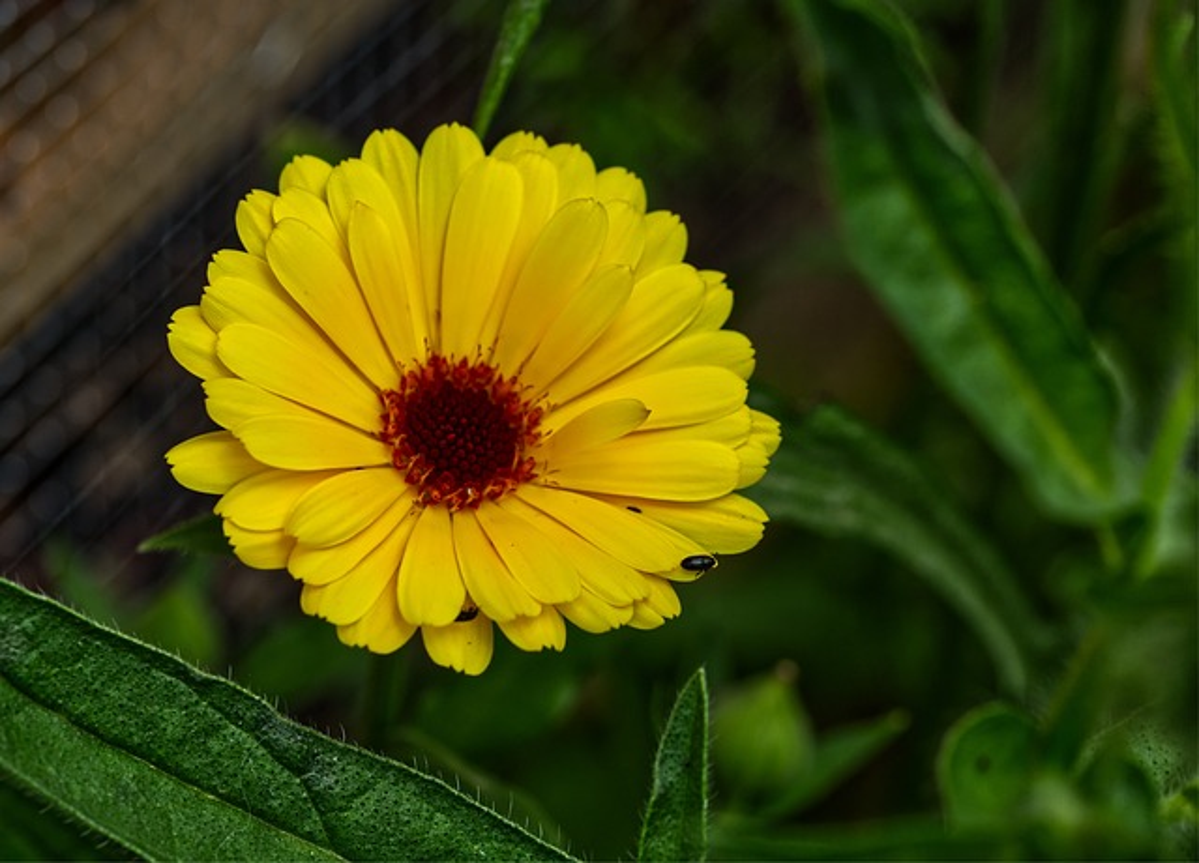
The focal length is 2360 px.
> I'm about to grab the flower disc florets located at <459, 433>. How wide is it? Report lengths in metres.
Roughly 0.015 metres.
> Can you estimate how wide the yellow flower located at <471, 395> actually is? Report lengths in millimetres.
Roughly 57 millimetres.
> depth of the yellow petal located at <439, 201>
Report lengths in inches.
Roughly 8.6 inches.
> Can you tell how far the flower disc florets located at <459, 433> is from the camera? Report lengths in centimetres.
Roughly 22.5 centimetres.
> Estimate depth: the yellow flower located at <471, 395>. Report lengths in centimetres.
Roughly 23.1 centimetres.
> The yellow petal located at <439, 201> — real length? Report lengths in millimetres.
Roughly 21 millimetres.
